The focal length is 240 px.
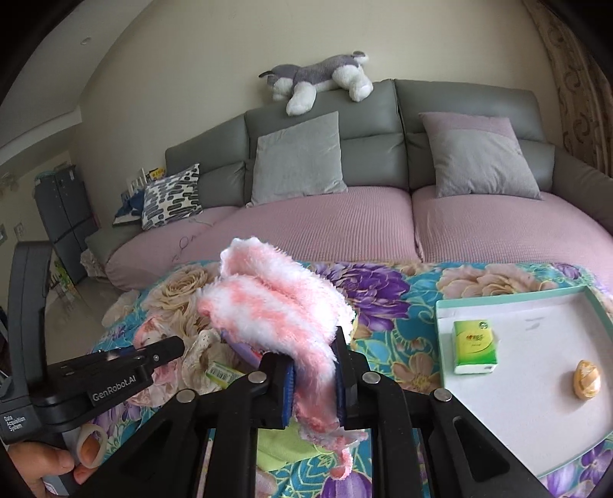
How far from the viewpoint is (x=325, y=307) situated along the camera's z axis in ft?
0.37

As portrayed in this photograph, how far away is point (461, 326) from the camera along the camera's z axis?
224mm

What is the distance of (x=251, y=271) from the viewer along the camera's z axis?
12.2 centimetres

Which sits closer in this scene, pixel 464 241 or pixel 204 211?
pixel 464 241

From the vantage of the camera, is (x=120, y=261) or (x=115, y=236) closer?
(x=120, y=261)

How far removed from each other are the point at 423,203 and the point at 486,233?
291mm

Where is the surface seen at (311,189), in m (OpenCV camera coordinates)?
(0.003, -0.292, 0.811)

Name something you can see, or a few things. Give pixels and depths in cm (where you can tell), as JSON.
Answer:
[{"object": "green tissue packet", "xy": [474, 347], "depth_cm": 19.4}, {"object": "shallow white tray", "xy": [536, 383]}, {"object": "grey sofa", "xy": [452, 104], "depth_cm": 66.8}, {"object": "grey stuffed toy dog", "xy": [318, 79], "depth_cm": 85.1}, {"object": "flower-printed table", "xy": [402, 303], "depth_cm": 31.1}]

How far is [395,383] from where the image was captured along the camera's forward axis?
0.07 meters

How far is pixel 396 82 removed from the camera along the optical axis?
0.77 m

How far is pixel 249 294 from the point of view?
0.11m

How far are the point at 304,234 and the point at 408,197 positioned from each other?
1.558 ft

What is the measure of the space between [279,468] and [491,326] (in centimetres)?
29.1

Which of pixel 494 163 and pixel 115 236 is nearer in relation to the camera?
pixel 494 163

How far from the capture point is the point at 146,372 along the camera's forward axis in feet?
0.34

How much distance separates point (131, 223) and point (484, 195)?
69.19 inches

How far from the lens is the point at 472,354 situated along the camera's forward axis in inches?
7.42

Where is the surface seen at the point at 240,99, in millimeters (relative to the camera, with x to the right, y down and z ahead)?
(-444, -1078, 1152)
